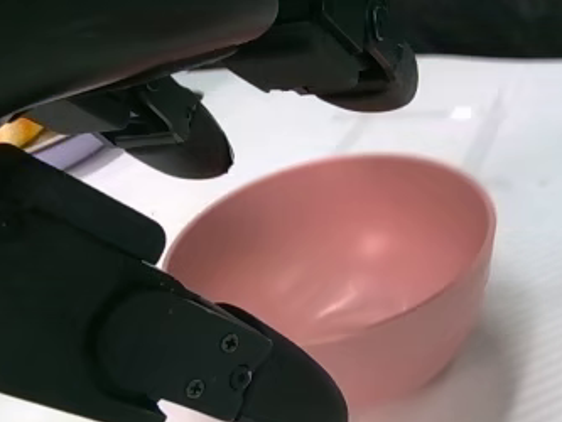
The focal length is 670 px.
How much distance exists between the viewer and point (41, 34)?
0.068 metres

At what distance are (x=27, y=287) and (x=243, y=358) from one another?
0.128ft

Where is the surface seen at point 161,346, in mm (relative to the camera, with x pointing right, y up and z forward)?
(-19, -22, 108)

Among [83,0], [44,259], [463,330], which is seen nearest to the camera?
[83,0]

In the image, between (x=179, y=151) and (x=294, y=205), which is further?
(x=294, y=205)

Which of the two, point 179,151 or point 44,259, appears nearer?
point 44,259

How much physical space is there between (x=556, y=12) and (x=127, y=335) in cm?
68.0

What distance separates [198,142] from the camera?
145 mm

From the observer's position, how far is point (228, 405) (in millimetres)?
113

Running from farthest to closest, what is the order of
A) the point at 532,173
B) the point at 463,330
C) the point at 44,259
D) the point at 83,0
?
the point at 532,173 > the point at 463,330 > the point at 44,259 > the point at 83,0

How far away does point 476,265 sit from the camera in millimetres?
193

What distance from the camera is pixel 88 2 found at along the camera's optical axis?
70 millimetres

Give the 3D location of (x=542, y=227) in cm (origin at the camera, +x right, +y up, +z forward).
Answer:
(12.0, -0.7, 30.4)

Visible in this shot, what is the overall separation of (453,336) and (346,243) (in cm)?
7.3

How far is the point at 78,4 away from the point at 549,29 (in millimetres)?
697

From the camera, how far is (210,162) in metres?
0.150

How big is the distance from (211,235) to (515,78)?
0.312 metres

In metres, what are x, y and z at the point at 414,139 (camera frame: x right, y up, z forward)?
(0.083, 0.045, 0.414)

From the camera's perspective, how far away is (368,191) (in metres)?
0.259

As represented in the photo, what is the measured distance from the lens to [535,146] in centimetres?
37.4

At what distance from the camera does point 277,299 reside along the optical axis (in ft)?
0.830

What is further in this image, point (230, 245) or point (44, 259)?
point (230, 245)
